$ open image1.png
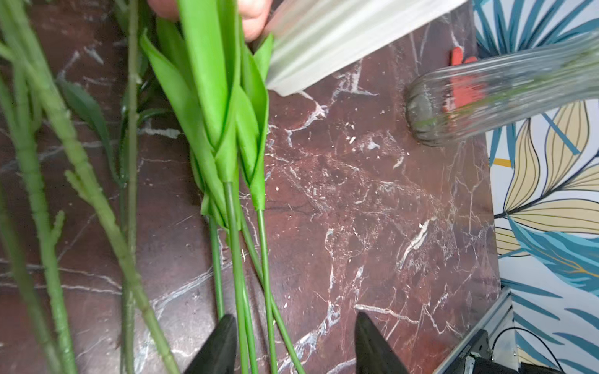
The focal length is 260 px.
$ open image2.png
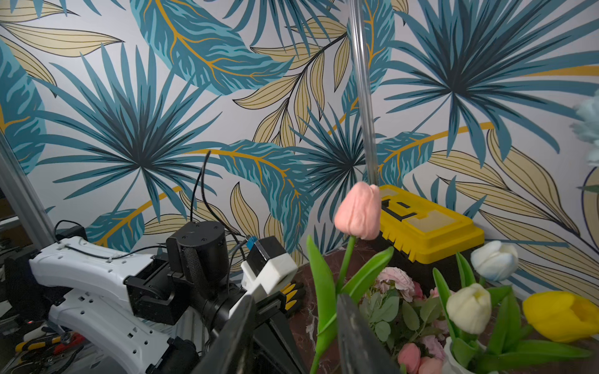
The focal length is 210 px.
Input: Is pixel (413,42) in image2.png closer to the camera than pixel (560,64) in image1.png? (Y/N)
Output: N
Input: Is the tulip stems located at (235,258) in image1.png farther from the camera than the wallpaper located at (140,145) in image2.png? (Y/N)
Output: N
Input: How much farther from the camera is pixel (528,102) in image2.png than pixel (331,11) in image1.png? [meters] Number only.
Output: 0.28
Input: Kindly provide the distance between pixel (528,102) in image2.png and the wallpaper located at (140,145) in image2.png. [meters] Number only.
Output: 0.91
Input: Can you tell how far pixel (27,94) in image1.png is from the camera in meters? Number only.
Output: 0.12
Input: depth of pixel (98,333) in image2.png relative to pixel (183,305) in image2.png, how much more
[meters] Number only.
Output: 0.06
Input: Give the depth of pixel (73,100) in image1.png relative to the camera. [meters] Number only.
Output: 0.13
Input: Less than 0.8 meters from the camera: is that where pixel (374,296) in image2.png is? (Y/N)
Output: Y
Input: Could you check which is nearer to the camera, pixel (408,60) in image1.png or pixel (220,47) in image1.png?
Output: pixel (220,47) in image1.png
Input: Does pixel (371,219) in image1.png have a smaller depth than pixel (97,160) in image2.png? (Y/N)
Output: Y
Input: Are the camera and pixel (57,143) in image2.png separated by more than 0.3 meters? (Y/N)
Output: Y
